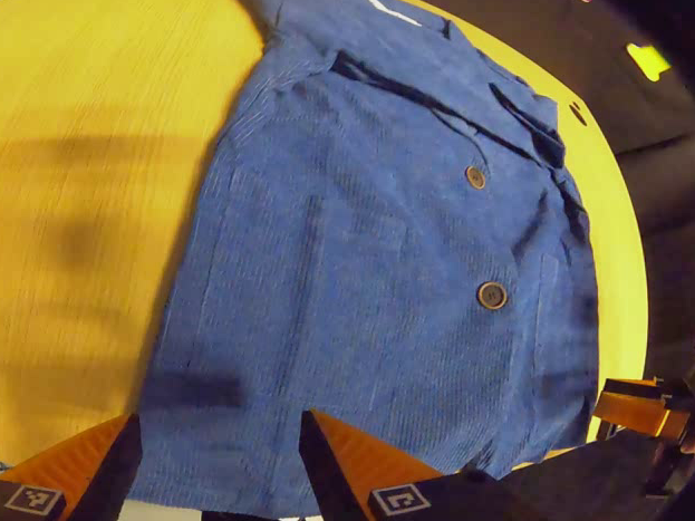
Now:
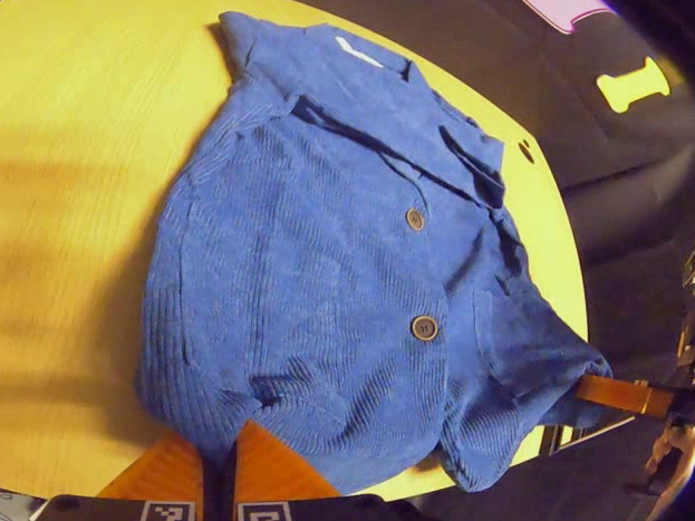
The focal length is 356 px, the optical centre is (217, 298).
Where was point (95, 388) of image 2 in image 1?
[133, 370]
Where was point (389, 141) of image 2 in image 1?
[440, 96]
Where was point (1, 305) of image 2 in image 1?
[37, 286]
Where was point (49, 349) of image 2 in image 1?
[86, 329]
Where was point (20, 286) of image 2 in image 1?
[55, 265]
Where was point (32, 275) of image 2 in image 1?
[67, 253]
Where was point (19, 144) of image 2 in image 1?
[46, 123]
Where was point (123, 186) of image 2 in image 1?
[157, 157]
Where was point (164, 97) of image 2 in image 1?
[193, 64]
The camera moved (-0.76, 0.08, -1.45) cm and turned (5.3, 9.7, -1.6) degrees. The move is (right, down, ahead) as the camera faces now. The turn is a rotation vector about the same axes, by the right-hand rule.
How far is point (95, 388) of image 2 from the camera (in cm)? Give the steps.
Match in image 1: (133, 370)
Lens distortion: too large to triangulate
Depth by eye ~ 18.9 cm
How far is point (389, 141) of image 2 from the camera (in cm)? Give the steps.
Match in image 1: (440, 96)
Lens distortion: too large to triangulate
Depth by eye ~ 25.0 cm
